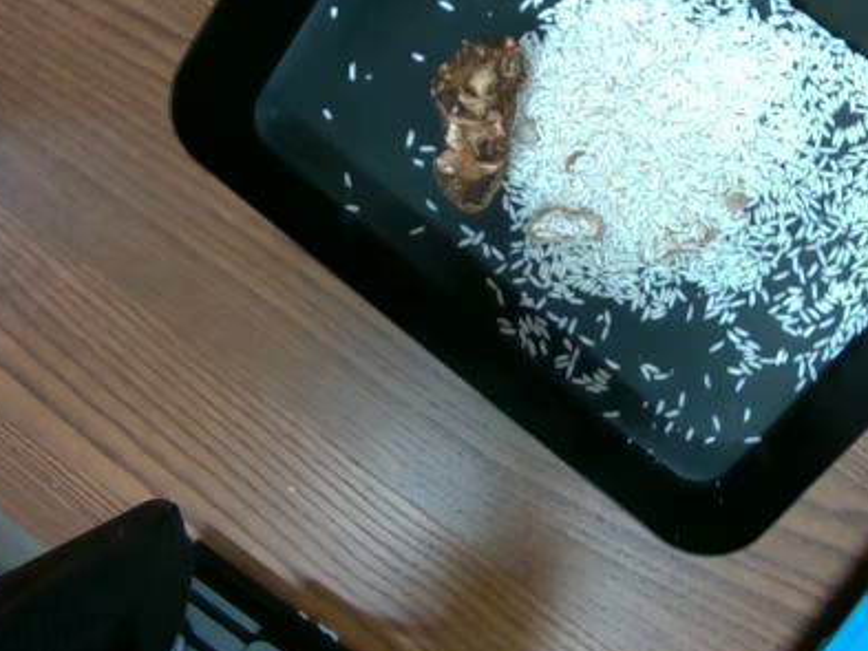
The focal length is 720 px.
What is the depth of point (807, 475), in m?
0.250
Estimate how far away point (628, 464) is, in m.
0.287
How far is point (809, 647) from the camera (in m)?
0.300
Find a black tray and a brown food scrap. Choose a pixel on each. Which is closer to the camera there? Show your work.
Black tray: at (705, 497), depth ≈ 28.7 cm
Brown food scrap: at (480, 76), depth ≈ 25.3 cm
Comparison: 25.3 < 28.7
Closer to the camera: brown food scrap
